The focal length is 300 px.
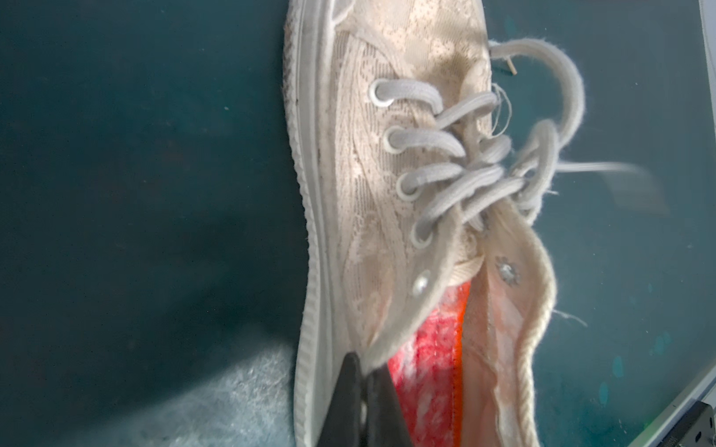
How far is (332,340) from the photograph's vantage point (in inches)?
4.24

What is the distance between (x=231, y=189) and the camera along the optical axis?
12.4 centimetres

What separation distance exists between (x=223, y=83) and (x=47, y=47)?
54mm

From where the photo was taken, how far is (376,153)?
0.378 ft

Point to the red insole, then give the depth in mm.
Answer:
[429, 363], 108 mm

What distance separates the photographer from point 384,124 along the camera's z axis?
0.383 ft

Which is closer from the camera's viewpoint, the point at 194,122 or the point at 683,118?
the point at 194,122

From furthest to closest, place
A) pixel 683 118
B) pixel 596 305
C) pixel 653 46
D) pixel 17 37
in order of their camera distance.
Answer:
pixel 683 118 → pixel 653 46 → pixel 596 305 → pixel 17 37

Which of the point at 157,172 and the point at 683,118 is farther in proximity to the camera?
the point at 683,118

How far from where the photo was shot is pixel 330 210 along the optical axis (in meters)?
0.111

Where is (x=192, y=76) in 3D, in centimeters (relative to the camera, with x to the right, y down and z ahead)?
(-6.6, -5.5, 11.8)

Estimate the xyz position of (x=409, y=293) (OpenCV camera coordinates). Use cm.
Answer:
(1.7, 2.1, 9.8)

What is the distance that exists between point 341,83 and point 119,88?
0.081 m

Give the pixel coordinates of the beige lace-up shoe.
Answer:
(400,156)

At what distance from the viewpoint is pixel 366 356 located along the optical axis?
0.290 ft

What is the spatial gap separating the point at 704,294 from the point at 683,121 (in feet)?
0.621

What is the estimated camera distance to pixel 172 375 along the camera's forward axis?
116 mm

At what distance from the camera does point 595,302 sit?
0.239m

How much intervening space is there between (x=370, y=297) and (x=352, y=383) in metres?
0.027
